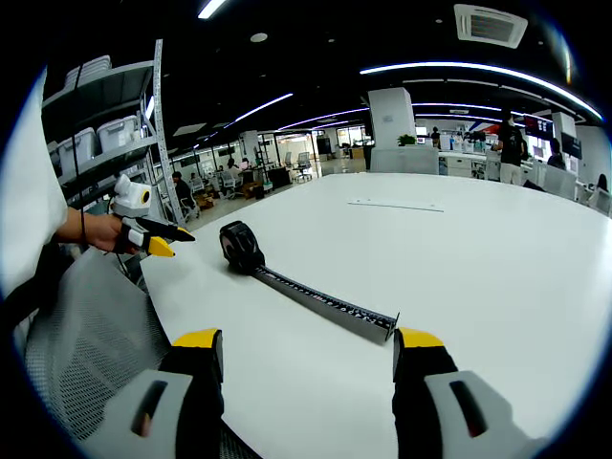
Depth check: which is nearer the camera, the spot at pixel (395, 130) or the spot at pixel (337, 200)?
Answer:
the spot at pixel (337, 200)
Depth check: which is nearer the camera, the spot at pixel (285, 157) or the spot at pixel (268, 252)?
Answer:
the spot at pixel (268, 252)
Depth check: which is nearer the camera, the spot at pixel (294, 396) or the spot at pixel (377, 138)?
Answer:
the spot at pixel (294, 396)
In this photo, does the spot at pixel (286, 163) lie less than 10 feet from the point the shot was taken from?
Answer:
no
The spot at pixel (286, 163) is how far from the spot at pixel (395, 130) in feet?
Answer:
roughly 10.1 feet
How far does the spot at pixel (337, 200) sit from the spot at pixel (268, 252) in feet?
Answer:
roughly 1.2 feet
